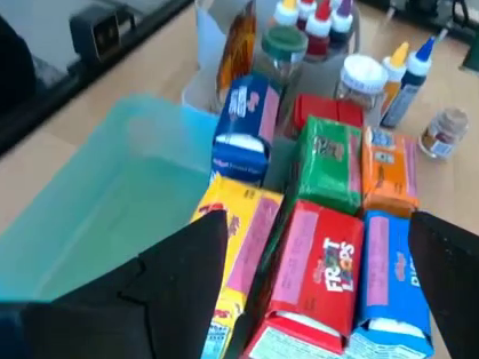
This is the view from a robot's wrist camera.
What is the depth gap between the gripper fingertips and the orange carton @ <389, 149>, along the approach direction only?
15 cm

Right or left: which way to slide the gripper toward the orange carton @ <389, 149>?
right

